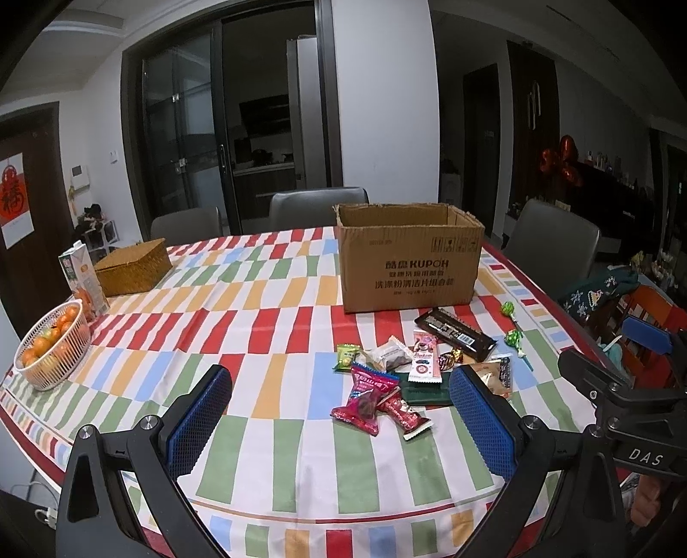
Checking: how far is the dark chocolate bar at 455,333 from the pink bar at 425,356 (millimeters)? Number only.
80
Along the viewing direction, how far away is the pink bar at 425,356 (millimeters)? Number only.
318
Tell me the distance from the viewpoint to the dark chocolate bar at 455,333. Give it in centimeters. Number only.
36.3
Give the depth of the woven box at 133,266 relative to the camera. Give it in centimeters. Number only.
52.5
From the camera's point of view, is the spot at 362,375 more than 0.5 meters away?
no
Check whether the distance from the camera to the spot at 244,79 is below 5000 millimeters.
yes
